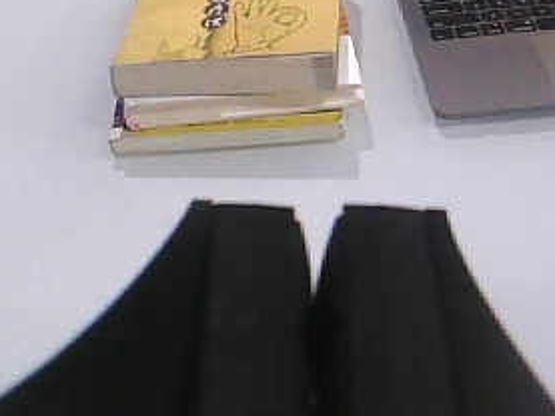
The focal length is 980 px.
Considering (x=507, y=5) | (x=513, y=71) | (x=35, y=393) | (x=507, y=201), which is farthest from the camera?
(x=507, y=5)

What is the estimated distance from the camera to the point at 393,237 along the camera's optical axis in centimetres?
10.8

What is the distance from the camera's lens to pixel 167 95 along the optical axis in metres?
0.631

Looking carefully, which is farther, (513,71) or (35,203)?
(513,71)

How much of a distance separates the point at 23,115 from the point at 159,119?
11.4 cm

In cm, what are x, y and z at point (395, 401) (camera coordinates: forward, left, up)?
(8.3, -1.0, -1.5)

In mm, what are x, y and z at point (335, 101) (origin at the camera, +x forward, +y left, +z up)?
(636, -38, 69)

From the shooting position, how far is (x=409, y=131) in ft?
2.119

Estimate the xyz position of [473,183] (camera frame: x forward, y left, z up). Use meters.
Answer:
(0.602, -0.120, 0.015)

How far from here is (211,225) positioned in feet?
0.360

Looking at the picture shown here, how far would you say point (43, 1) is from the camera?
81.5cm

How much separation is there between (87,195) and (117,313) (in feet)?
1.775

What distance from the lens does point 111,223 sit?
60.3 cm

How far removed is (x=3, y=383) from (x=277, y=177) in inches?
7.89

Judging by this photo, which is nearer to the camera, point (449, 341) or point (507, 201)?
point (449, 341)

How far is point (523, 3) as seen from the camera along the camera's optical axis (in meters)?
0.740

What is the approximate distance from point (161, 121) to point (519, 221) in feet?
0.770

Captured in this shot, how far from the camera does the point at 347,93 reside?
24.96 inches

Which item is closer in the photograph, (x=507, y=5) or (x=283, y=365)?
(x=283, y=365)

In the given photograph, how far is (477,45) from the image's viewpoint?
70.0 centimetres

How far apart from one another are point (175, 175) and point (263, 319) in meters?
0.542

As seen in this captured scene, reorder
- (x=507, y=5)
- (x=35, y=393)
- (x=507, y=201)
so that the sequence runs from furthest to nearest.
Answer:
(x=507, y=5)
(x=507, y=201)
(x=35, y=393)

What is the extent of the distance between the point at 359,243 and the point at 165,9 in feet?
1.916
